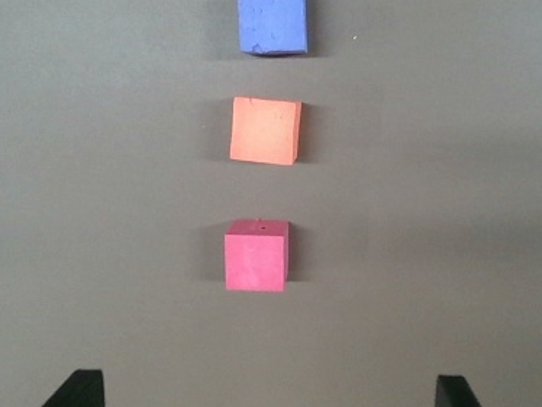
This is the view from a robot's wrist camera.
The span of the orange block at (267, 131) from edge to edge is 65 millimeters.
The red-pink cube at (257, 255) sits 568 millimeters from the camera.
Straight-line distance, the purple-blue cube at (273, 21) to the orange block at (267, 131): 102 millimeters.
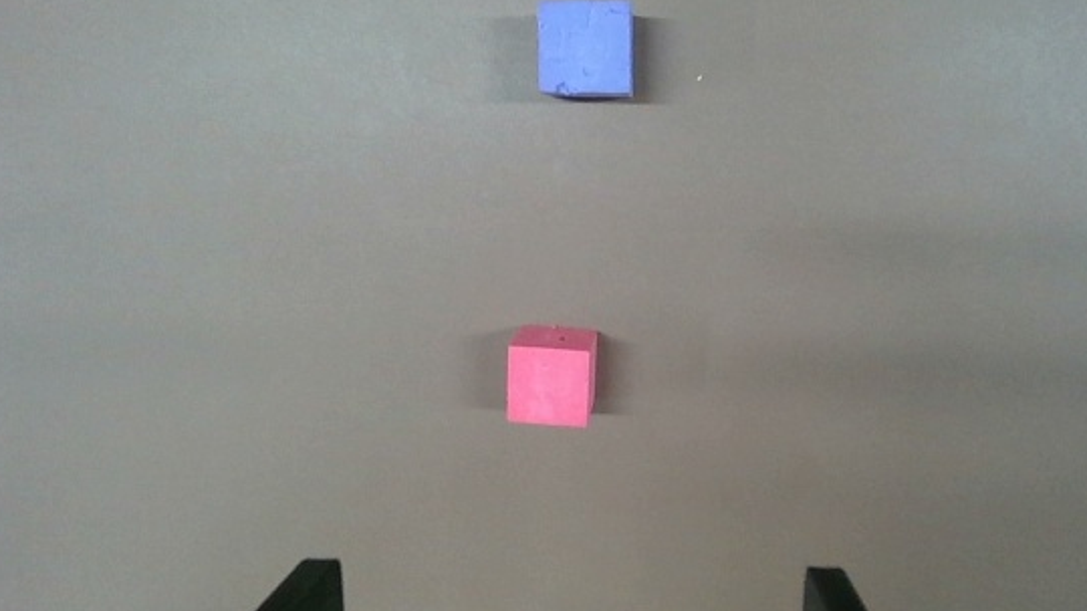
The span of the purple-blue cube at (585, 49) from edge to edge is 66 millimeters.
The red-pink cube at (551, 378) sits 571 millimeters from the camera.
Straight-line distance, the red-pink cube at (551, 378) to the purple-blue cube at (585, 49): 230 millimeters.
